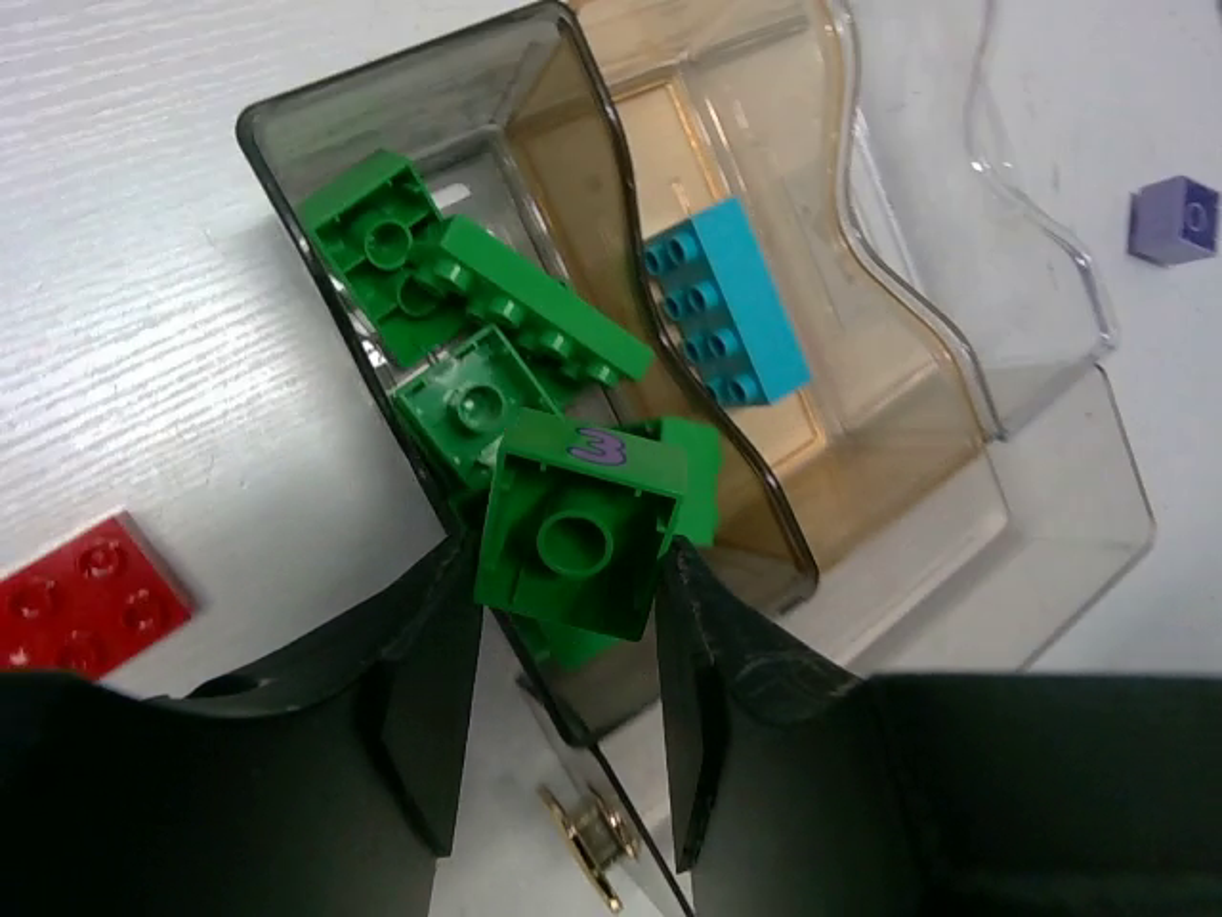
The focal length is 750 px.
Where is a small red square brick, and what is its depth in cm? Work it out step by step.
Pixel: (90, 602)
Edges: (47, 555), (113, 667)
Apparent span = √((113 − 47)² + (667 − 555)²) = 130 px
Actual span ≈ 3.0 cm
Distance = focal length × actual span ÷ apparent span = 750 × 3.0 ÷ 130 = 17.3 cm
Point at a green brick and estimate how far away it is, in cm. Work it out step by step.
Pixel: (587, 497)
Edges: (553, 622), (603, 430)
Apparent span = √((603 − 553)² + (622 − 430)²) = 198 px
Actual span ≈ 3.7 cm
Distance = focal length × actual span ÷ apparent span = 750 × 3.7 ÷ 198 = 14.0 cm
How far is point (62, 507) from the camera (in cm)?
18.9
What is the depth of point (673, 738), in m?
0.113
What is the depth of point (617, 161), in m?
0.180
